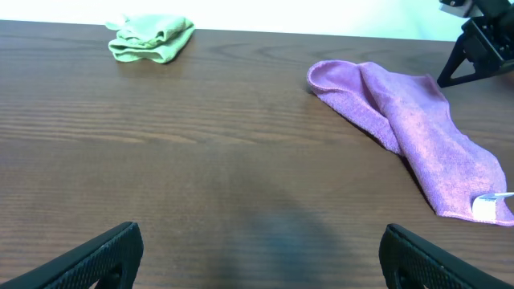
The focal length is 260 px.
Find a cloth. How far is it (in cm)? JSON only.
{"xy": [152, 35], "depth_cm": 42.8}
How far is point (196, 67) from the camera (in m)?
0.445
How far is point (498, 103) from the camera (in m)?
0.429
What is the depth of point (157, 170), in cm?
28.5
